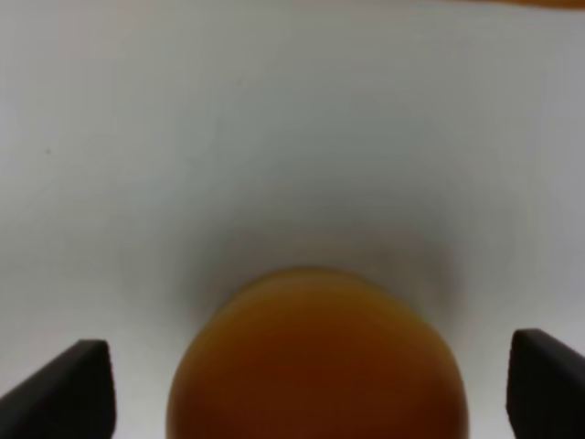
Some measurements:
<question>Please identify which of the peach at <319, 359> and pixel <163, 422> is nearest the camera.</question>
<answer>the peach at <319, 359></answer>
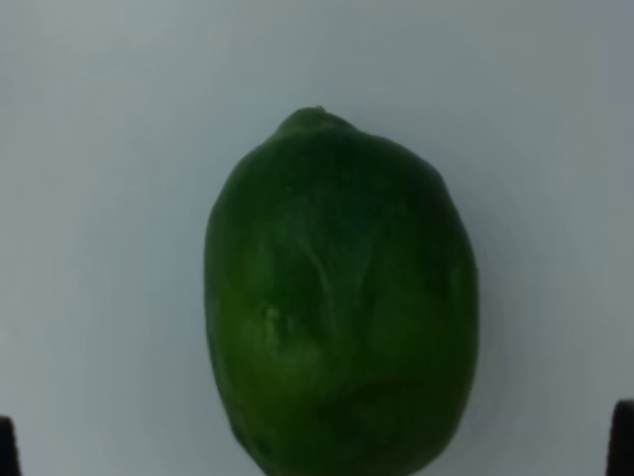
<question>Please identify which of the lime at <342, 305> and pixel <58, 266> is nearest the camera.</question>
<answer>the lime at <342, 305></answer>
